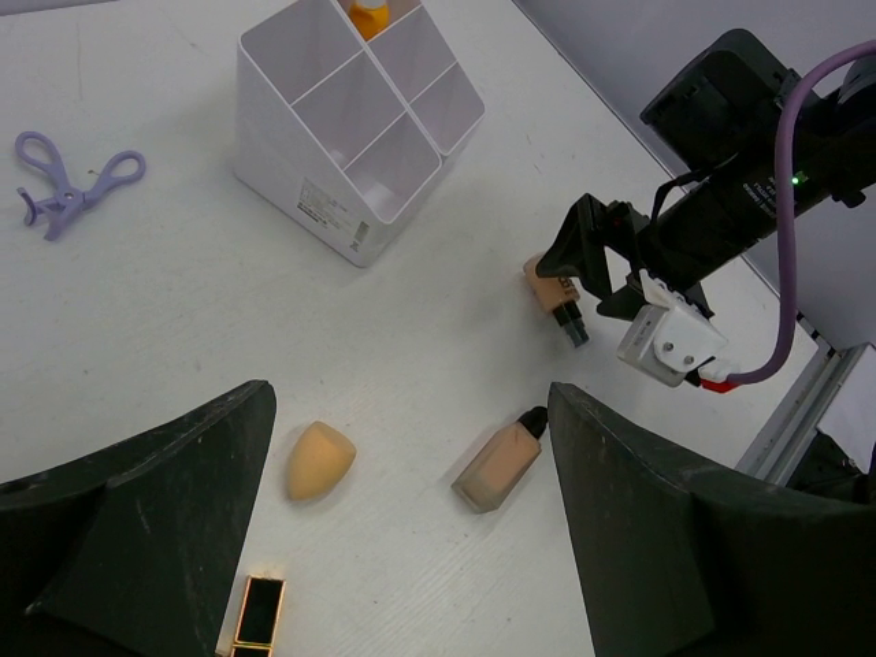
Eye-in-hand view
Figure out the distance from the fingertips to the lilac clip.
A) 160.2 cm B) 17.8 cm C) 37.1 cm D) 77.1 cm
C
how far in front of the tool tip is the sponge, along the approach
A) 8.3 cm B) 4.0 cm C) 0.9 cm D) 1.9 cm
A
How far are the pincers' tips from the white box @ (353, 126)?
A) 77.6 cm B) 38.0 cm
B
